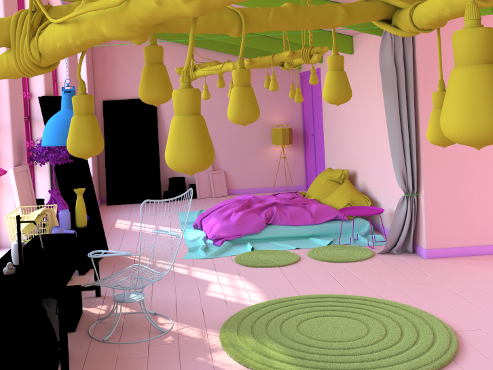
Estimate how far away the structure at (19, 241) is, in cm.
463.7
